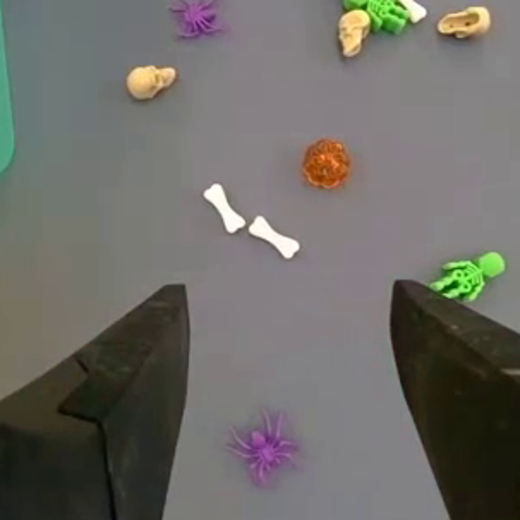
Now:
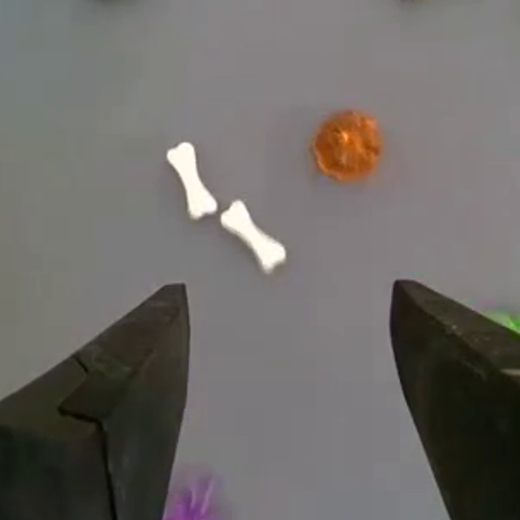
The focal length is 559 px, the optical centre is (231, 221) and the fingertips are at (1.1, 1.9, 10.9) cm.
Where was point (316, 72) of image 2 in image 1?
[294, 120]
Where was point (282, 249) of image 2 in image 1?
[296, 244]
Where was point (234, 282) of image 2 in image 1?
[262, 270]
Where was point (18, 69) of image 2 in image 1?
[95, 158]
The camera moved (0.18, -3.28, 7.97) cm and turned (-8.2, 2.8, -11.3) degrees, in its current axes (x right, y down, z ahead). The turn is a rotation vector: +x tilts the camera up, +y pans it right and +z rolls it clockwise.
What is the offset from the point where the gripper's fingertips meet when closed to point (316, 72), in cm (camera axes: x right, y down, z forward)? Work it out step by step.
Match in image 1: (294, 120)
Lens distortion: small
Corrected for the turn = (294, 120) rotated by (8.2, -2.8, 11.3) degrees = (295, 48)
Disparity in y = 48 − 72 = -24 px
Pixels from centre = 48 − 221 = -173 px
Depth = (focal length × move down − pixels from centre × move ahead) ÷ disparity = (559 × (-3.28) − (-173) × 7.97) ÷ (-24) = (-1833.52 − (-1378.81)) ÷ (-24) = -454.71 ÷ (-24) = 18.9 cm
Right of the camera = (x − centre x) × depth ÷ focal length = (316 − 231) × 18.9 ÷ 559 = 2.9 cm
Down from the camera = (y − centre y) × depth ÷ focal length = (72 − 221) × 18.9 ÷ 559 = -5.0 cm
From the fingertips = (right, down, depth) − fingertips = (2.9, -5.0, 18.9) − (1.1, 1.9, 10.9) = (1.8, -6.9, 8.0) cm
Is that point where the fingertips would close? no
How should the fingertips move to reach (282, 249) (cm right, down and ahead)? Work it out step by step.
Match in image 1: (296, 244)
Lens distortion: small
Corrected for the turn = (296, 244) rotated by (8.2, -2.8, 11.3) degrees = (271, 174)
Disparity in y = 174 − 249 = -75 px
Pixels from centre = 174 − 221 = -47 px
Depth = (focal length × move down − pixels from centre × move ahead) ÷ disparity = (559 × (-3.28) − (-47) × 7.97) ÷ (-75) = (-1833.52 − (-374.59)) ÷ (-75) = -1458.93 ÷ (-75) = 19.5 cm
Right of the camera = (x − centre x) × depth ÷ focal length = (282 − 231) × 19.5 ÷ 559 = 1.8 cm
Down from the camera = (y − centre y) × depth ÷ focal length = (249 − 221) × 19.5 ÷ 559 = 1.0 cm
From the fingertips = (right, down, depth) − fingertips = (1.8, 1.0, 19.5) − (1.1, 1.9, 10.9) = (0.7, -0.9, 8.6) cm
Is that point where the fingertips would close? no
